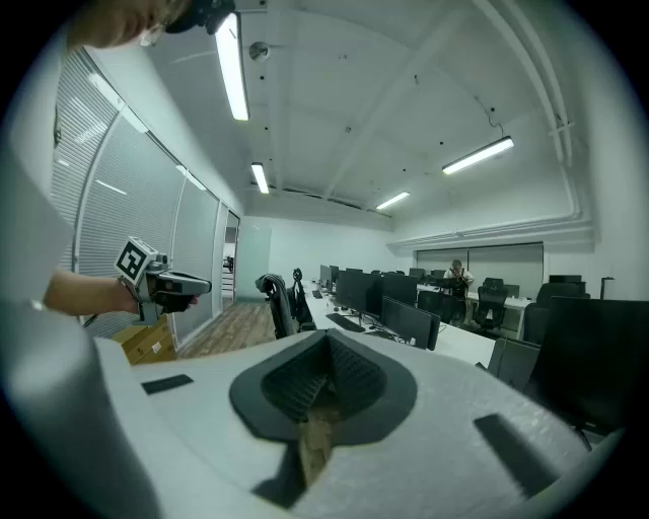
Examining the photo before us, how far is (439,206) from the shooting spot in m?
3.562

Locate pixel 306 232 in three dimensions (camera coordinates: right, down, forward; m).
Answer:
(-0.629, -0.723, 4.880)

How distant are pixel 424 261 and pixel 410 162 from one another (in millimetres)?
3131

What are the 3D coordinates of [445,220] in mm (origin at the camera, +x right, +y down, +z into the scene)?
(3157, -913, 3393)

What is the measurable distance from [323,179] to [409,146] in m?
2.506

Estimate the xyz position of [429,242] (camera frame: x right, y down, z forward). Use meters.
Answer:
(2.931, -0.346, 3.859)

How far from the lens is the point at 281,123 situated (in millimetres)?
2189

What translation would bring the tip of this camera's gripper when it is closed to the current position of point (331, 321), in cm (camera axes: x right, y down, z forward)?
(5.3, 57.5, 125.7)

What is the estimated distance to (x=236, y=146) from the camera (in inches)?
107.69

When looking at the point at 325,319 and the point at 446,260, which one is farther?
the point at 446,260

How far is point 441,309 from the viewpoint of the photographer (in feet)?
4.686

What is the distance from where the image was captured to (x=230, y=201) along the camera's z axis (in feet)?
10.403

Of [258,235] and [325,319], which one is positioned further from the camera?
[258,235]

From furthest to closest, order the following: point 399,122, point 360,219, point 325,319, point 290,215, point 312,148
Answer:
point 360,219
point 290,215
point 312,148
point 399,122
point 325,319

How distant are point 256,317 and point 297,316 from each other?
1427mm

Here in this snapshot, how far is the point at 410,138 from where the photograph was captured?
2.130 metres

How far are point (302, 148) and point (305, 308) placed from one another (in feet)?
10.610

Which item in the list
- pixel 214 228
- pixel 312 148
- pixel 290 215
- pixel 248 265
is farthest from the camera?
pixel 290 215

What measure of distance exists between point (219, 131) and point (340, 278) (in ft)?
10.361

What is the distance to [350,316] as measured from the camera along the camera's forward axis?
1.516 metres

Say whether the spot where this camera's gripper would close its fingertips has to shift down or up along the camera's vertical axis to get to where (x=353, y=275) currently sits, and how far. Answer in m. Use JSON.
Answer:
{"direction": "down", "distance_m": 0.151}

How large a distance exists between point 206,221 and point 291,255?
8.864 ft

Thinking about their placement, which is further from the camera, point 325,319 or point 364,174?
point 364,174

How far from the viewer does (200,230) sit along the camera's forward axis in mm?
2082

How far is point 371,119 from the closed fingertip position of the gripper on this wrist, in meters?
2.771

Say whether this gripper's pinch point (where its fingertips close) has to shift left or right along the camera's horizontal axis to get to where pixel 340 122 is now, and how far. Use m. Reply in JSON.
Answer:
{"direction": "right", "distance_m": 0.245}

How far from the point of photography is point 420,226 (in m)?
4.325
